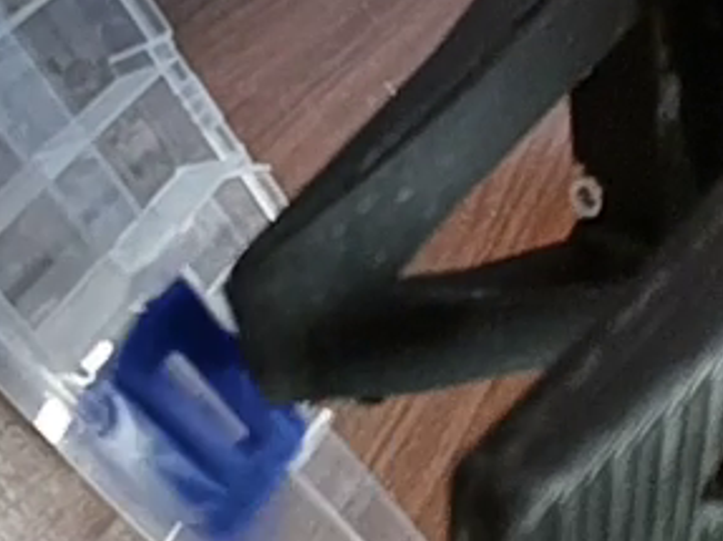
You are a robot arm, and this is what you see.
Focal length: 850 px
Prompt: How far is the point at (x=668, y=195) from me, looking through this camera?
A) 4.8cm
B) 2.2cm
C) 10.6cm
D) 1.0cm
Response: C

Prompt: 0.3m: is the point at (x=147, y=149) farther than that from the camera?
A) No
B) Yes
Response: A

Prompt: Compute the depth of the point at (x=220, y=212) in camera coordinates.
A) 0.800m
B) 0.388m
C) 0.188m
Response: C

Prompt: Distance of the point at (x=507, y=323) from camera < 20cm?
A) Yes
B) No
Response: A

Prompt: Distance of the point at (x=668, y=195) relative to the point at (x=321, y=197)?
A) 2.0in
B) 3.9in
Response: A

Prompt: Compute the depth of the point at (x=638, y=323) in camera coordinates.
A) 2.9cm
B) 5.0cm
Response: B

